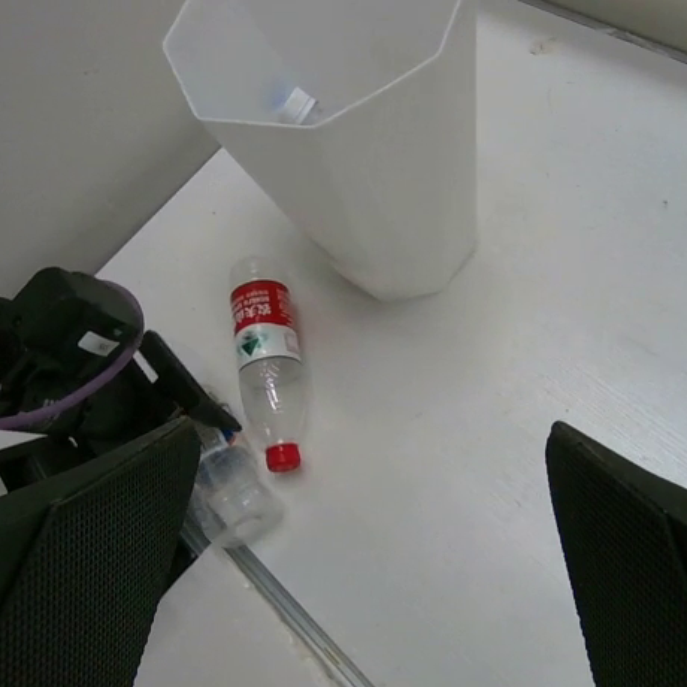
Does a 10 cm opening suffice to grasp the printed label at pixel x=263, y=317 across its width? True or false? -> True
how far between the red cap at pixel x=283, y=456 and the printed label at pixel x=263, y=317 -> Around 14.1 cm, point to point.
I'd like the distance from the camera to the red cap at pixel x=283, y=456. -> I'd say 54.2 cm.
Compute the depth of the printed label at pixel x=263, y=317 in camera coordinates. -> It's 58.2 cm away.
